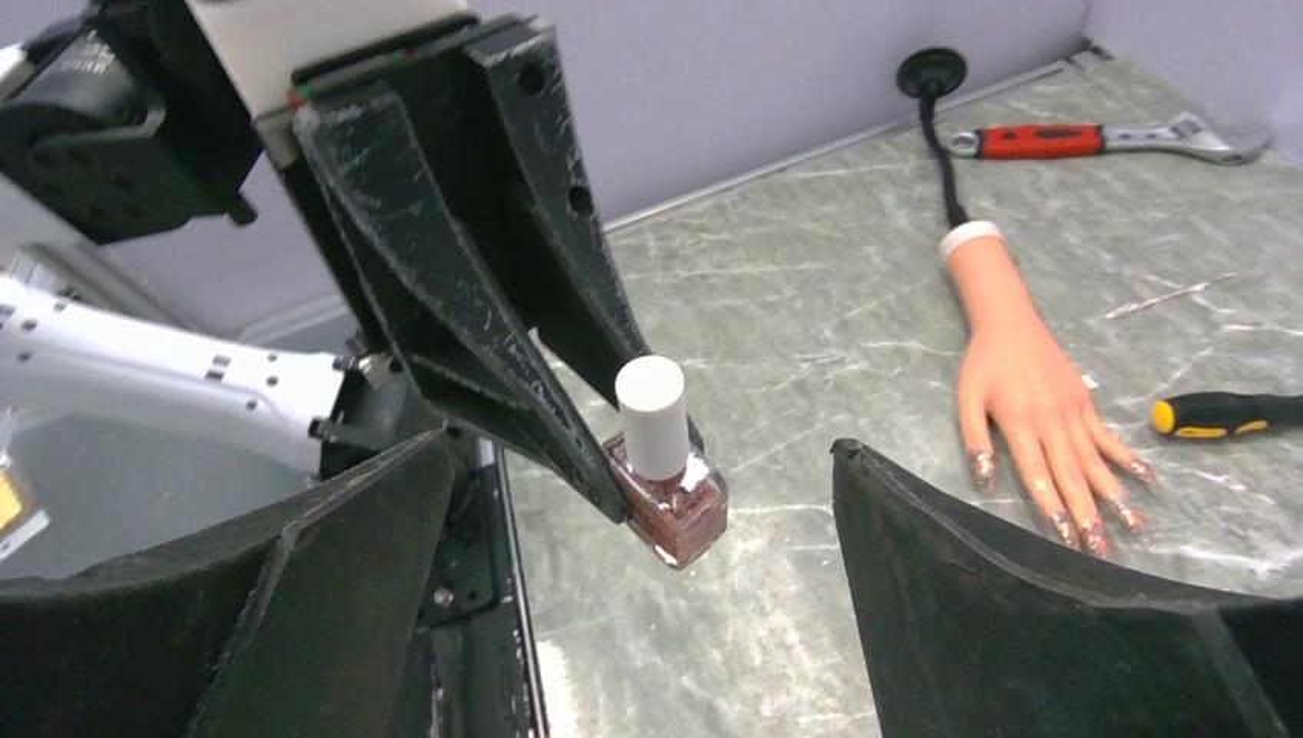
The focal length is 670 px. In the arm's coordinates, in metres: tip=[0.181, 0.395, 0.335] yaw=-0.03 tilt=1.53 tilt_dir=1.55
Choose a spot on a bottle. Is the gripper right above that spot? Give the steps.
Bottle: pixel (672, 480)
Spot straight below the gripper: (668, 513)
Offset right in the picture ≈ 0.003 m
Offset up in the picture ≈ 0.005 m
Picture right, in the arm's axes = (cos(yaw), sin(yaw)) = (cos(-0.03), sin(-0.03)) = (1.000, -0.030)
Picture up, in the arm's axes = (-sin(yaw), cos(yaw)) = (0.030, 1.000)
Move = offset right * picture right + offset up * picture up = 0.003 * (1.000, -0.030) + 0.005 * (0.030, 1.000) = (0.003, 0.005) m
Target = tip + move = (0.181, 0.395) + (0.003, 0.005) = (0.184, 0.400) m
Length of the move = sqrt(0.003^2 + 0.005^2) = 0.006 m
Lined up (within 0.02 m)? 0.006 < 0.02, so yes
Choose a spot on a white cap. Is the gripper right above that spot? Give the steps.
White cap: pixel (649, 380)
Spot straight below the gripper: (668, 513)
Offset right in the picture ≈ 0.004 m
Offset up in the picture ≈ 0.014 m
Picture right, in the arm's axes = (cos(yaw), sin(yaw)) = (cos(-0.03), sin(-0.03)) = (1.000, -0.030)
Picture up, in the arm's axes = (-sin(yaw), cos(yaw)) = (0.030, 1.000)
Move = offset right * picture right + offset up * picture up = 0.004 * (1.000, -0.030) + 0.014 * (0.030, 1.000) = (0.004, 0.014) m
Target = tip + move = (0.181, 0.395) + (0.004, 0.014) = (0.185, 0.409) m
Length of the move = sqrt(0.004^2 + 0.014^2) = 0.015 m
Lined up (within 0.02 m)? 0.015 < 0.02, so yes
